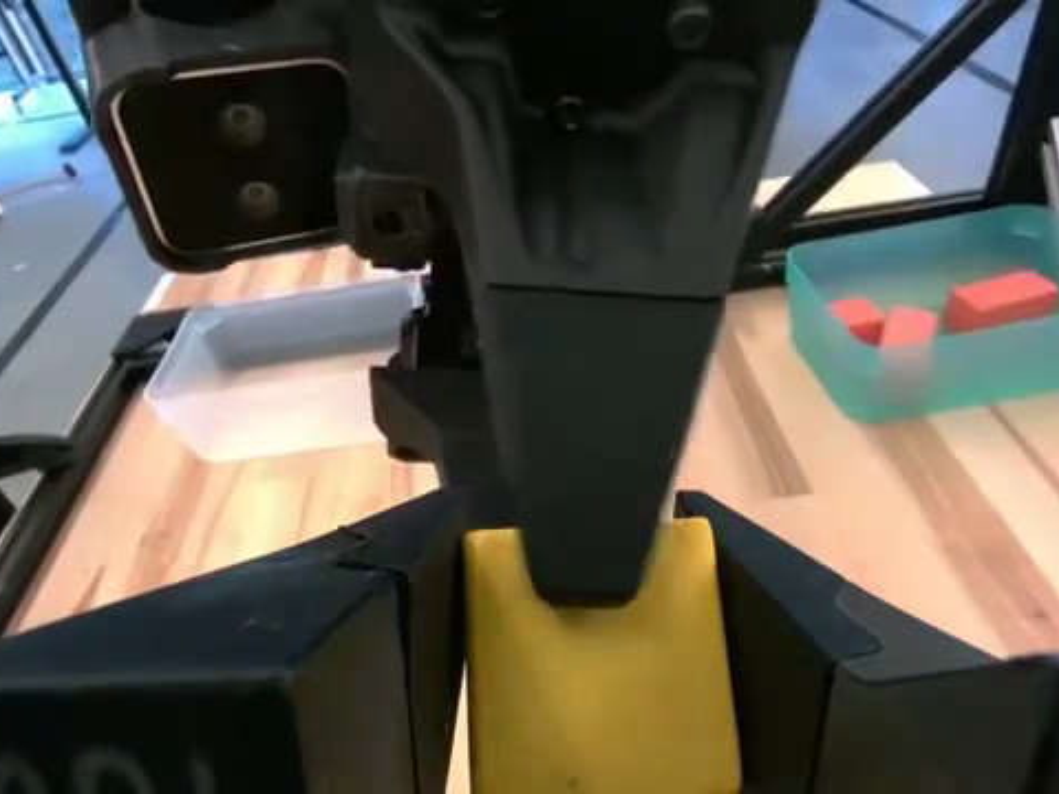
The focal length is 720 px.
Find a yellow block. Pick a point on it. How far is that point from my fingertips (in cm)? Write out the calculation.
Where the fingertips would meet: at (569, 528), depth ≈ 11.0 cm
Yellow block: at (596, 660), depth ≈ 7.8 cm
Forward = object depth - fingertip depth = 7.8 - 11.0 = -3.2 cm
Right of the fingertips ≈ 0.0 cm
Down from the fingertips ≈ 0.9 cm
Total distance = √(forward² + right² + down²) = √((-3.2)² + 0.0² + 0.9²) = 3.3 cm
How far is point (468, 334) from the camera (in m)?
0.162
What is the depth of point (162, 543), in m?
0.465
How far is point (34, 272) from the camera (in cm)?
282.4
